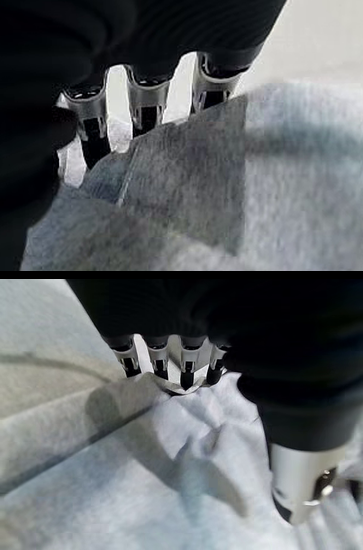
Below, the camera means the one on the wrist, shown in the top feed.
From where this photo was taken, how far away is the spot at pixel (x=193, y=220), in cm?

12 cm.

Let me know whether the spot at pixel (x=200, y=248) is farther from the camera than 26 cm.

Nope.

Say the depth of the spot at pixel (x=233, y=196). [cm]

12 cm.

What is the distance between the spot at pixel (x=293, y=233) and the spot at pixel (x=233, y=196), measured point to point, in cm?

2 cm.

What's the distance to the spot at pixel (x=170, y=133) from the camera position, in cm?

13 cm.

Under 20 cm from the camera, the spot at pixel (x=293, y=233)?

Yep.

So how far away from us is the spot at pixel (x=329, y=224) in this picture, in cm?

11 cm.

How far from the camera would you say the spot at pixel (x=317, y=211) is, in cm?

12 cm.

